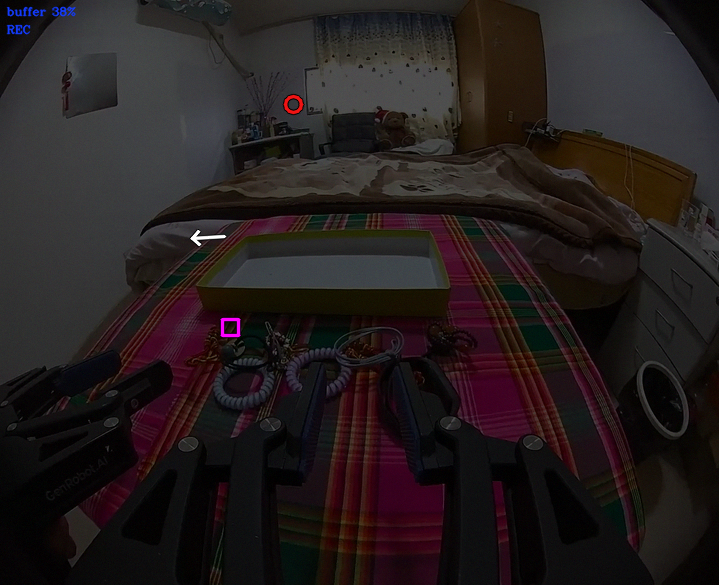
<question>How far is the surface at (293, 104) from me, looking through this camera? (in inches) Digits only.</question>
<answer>87.8</answer>
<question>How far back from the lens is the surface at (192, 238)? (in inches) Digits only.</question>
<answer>25.7</answer>
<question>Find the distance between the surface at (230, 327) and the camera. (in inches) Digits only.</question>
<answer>10.7</answer>
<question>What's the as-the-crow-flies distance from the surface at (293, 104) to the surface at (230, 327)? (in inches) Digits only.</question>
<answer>112.7</answer>
